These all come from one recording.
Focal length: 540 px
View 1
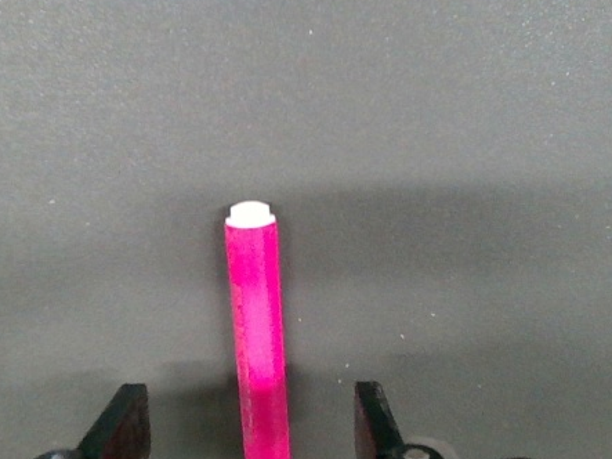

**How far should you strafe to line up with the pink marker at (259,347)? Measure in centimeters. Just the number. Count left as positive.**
-0.2

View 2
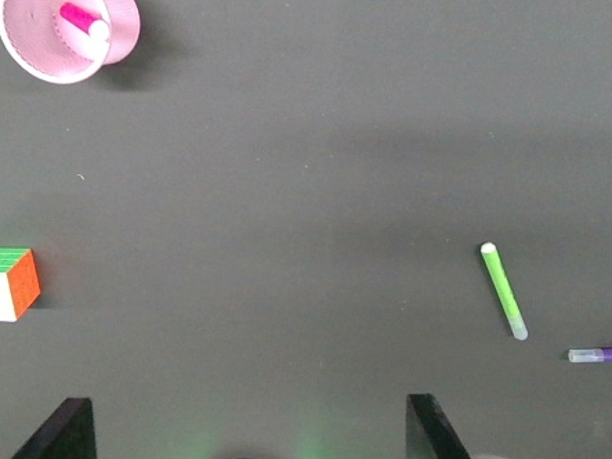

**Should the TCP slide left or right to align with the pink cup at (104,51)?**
left

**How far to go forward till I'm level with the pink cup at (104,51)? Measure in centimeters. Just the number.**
27.8

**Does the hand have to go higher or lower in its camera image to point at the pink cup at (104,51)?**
up

